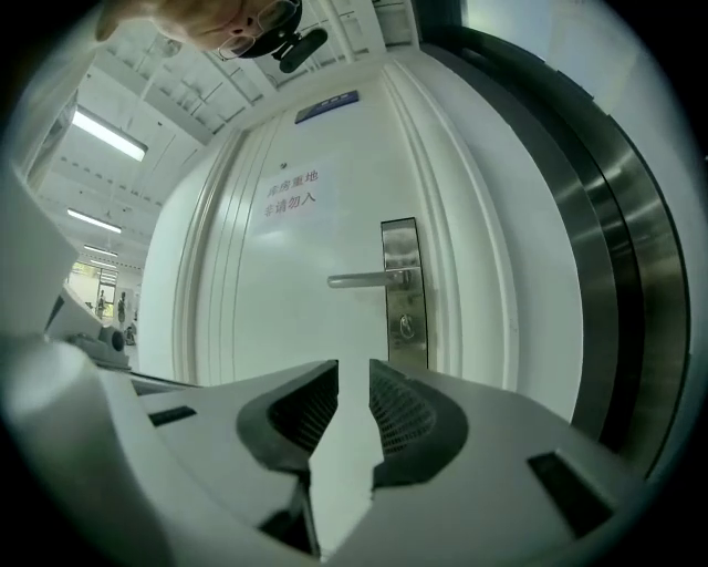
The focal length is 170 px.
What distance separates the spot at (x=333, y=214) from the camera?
38.0 cm.
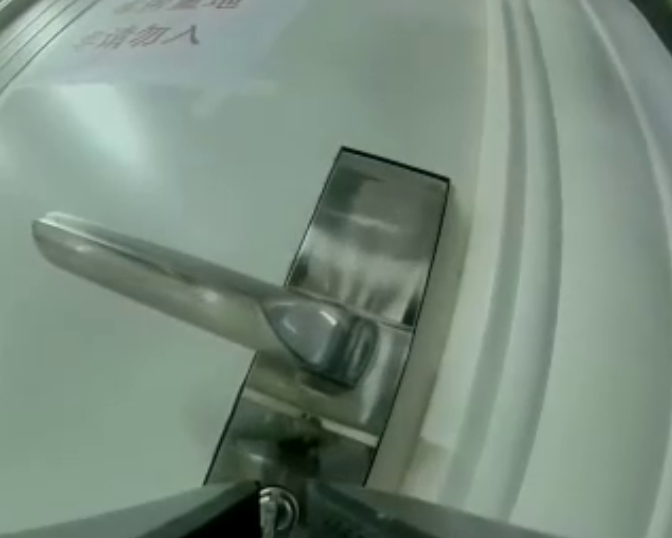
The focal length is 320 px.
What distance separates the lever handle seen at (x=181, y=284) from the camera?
9.9 cm.
